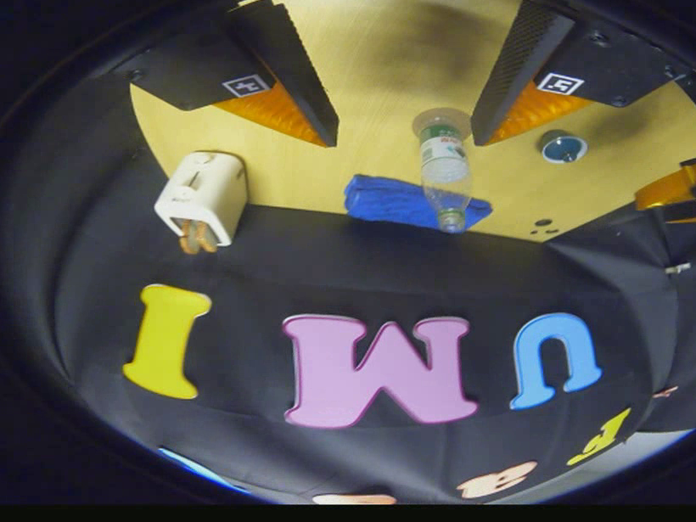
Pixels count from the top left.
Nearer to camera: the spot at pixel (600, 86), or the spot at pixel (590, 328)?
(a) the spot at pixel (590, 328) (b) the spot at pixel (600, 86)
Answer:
(b)
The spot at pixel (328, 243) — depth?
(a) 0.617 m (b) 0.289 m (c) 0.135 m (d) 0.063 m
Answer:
(a)
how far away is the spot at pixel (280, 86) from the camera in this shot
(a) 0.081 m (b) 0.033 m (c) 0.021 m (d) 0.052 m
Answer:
(a)
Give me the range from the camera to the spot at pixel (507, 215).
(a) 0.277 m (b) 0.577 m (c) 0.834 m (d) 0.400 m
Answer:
(b)
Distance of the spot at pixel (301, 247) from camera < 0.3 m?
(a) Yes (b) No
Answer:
(b)
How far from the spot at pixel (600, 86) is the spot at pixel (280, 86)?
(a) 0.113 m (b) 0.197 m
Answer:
(a)
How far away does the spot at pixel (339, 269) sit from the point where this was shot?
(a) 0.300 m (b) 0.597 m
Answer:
(b)
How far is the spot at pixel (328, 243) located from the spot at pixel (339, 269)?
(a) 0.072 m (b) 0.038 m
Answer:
(a)
